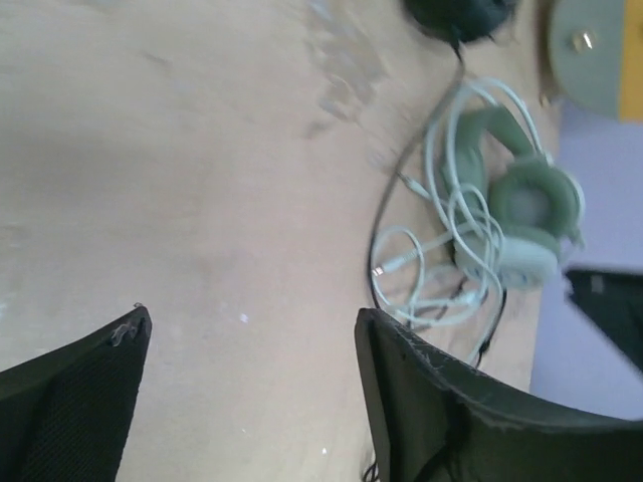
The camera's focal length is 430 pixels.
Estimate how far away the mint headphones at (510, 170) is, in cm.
45.1
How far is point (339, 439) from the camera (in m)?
0.393
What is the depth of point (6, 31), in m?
0.194
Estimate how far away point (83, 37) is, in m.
0.215
